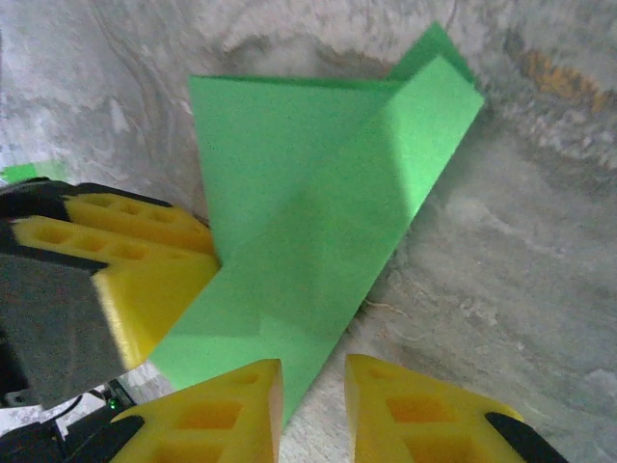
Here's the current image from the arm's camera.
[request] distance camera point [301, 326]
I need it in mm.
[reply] 101
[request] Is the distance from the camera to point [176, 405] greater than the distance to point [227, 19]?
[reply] no
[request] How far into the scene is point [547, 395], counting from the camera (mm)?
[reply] 71
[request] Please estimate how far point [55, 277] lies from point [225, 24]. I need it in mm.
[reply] 86
